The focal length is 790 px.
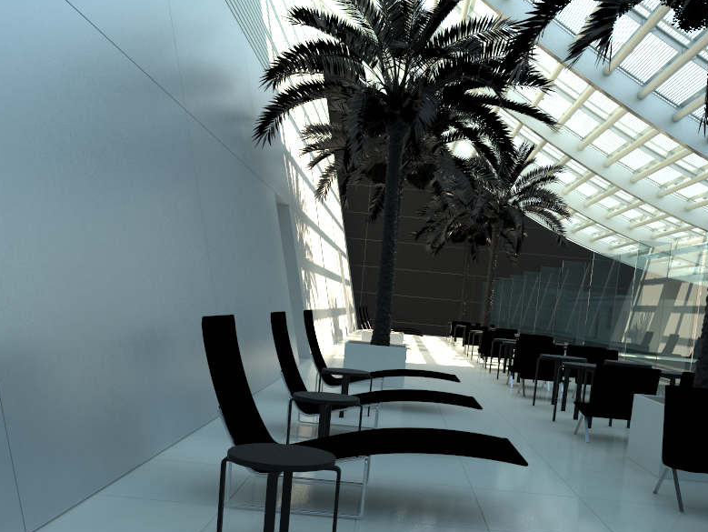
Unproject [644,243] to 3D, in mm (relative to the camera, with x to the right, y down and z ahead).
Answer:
(4540, -350, 12451)

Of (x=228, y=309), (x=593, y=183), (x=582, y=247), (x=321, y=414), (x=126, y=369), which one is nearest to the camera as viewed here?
(x=126, y=369)

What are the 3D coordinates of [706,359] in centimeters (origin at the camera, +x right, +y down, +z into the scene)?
(330, 86, 726)

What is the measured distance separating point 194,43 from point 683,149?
14.5 m

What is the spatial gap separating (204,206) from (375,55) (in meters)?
4.72

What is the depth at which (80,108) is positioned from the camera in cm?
583

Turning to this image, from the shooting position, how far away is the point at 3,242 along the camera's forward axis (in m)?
4.30

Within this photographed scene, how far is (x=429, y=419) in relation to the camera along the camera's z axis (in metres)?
9.26

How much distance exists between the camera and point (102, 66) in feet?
21.3

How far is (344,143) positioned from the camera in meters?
18.4

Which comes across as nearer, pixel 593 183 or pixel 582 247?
pixel 593 183

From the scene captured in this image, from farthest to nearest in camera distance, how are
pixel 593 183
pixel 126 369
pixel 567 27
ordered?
pixel 593 183 > pixel 567 27 > pixel 126 369

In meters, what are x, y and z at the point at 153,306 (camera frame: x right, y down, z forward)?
(-1.66, 0.34, 6.65)

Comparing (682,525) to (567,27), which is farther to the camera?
(567,27)

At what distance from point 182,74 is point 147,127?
1.95m

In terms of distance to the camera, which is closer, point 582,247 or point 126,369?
point 126,369

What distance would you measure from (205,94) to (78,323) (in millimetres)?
5794

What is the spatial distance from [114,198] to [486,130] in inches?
318

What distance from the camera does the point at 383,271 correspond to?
520 inches

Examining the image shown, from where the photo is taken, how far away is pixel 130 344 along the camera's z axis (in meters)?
5.94

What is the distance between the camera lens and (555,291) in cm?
2090

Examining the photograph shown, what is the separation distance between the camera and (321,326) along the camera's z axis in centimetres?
2036

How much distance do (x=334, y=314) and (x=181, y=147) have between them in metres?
17.0
